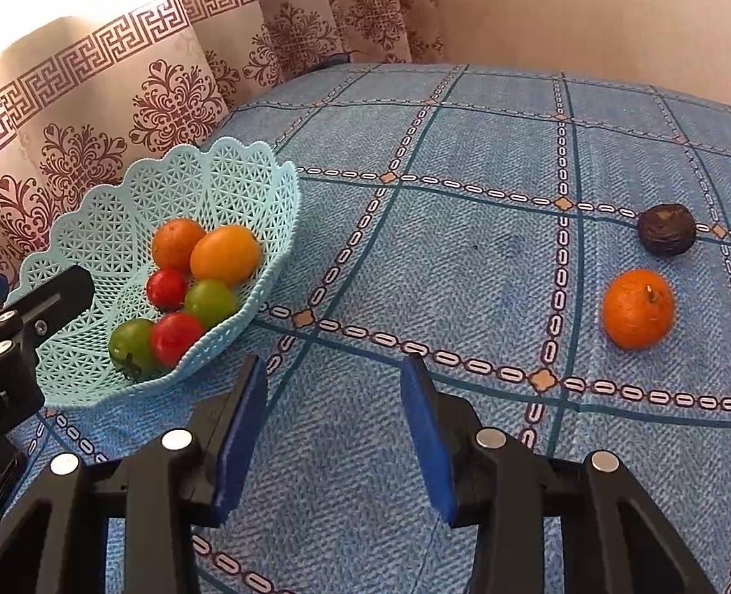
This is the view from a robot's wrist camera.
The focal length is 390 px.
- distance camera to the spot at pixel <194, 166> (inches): 10.5
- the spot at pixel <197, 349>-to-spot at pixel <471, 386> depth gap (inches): 1.3
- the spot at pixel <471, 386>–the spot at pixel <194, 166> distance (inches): 9.6
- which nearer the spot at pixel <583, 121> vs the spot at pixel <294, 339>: spot at pixel <294, 339>
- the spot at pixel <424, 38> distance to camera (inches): 35.0
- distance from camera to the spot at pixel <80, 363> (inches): 7.7
